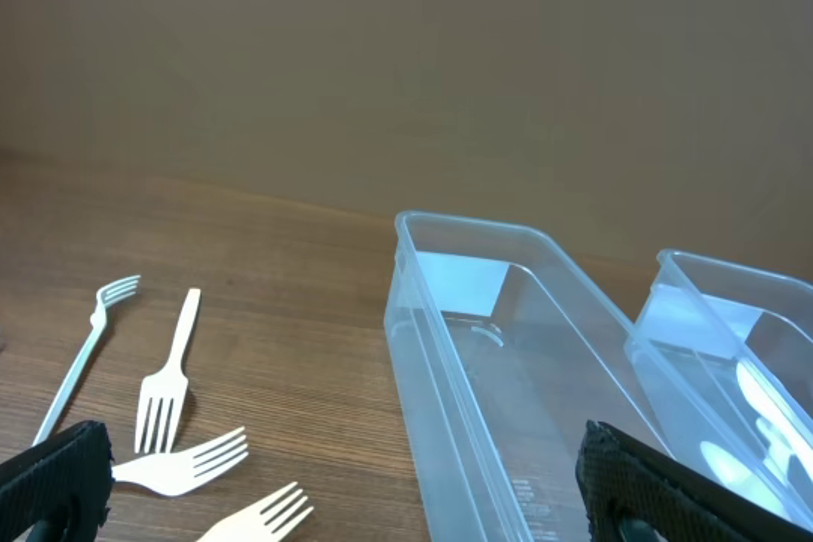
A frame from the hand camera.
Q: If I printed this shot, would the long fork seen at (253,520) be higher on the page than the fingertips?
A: no
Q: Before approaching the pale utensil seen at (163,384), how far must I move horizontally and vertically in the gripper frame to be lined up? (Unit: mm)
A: 119 millimeters to the left, 133 millimeters down
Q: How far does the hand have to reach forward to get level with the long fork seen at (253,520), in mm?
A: 99 millimeters
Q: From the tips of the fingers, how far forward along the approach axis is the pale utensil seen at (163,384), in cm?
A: 18.2 centimeters
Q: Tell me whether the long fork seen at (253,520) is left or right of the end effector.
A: left
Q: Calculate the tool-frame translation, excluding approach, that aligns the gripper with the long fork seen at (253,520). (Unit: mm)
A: 48 millimeters to the left, 154 millimeters down
